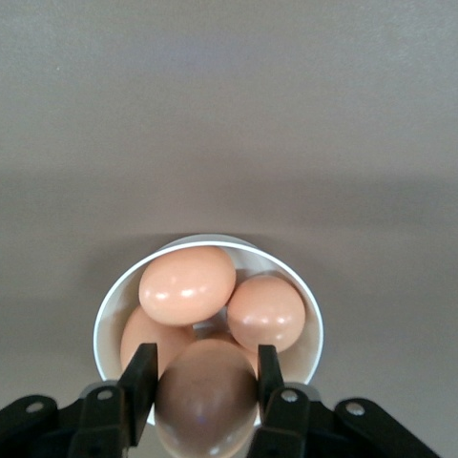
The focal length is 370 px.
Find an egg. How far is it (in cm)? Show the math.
Location: (187, 283)
Opposite edges: (138, 293), (235, 279)
Apparent span = sqrt((235 - 138)^2 + (293 - 279)^2) = 98 px
Real span: about 4.9 cm
Depth = focal length * real span / apparent span = 370 * 4.9 / 98 = 18.5 cm
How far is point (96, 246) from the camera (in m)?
0.217
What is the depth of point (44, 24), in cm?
18.0
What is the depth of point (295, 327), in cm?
18.5
